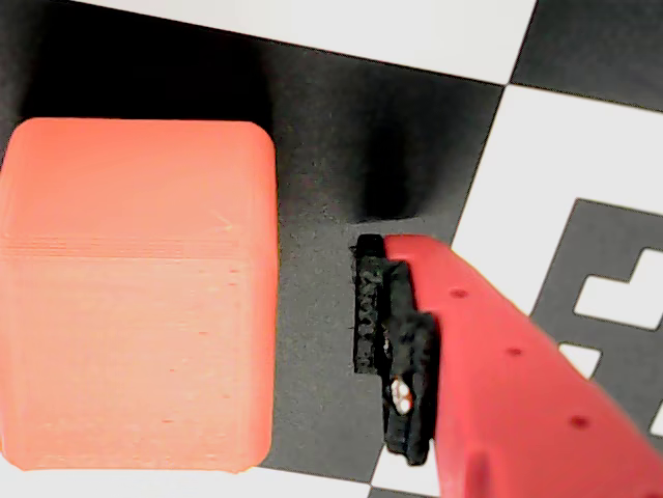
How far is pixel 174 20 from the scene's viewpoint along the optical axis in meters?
0.072

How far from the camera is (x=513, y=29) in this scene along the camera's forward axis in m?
0.074

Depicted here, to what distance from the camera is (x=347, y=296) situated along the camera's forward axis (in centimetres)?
9.2

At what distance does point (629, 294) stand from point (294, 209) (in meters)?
0.047

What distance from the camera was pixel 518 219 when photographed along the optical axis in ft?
0.282

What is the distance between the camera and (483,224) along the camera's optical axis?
0.086m

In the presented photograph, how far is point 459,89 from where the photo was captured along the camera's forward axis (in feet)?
0.255

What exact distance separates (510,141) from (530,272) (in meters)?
0.019

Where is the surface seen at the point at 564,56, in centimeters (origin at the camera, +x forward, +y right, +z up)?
(7.6, 2.4, 2.1)

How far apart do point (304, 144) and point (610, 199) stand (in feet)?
0.128

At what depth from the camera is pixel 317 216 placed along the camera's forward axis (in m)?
0.085

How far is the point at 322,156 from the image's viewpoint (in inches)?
3.19

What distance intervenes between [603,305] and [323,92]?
4.8 centimetres

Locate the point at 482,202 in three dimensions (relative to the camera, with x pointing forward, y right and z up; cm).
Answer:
(8.5, 1.6, 0.5)

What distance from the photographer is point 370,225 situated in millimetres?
86

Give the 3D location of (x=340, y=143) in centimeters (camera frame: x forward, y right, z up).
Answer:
(8.0, -0.2, 1.2)
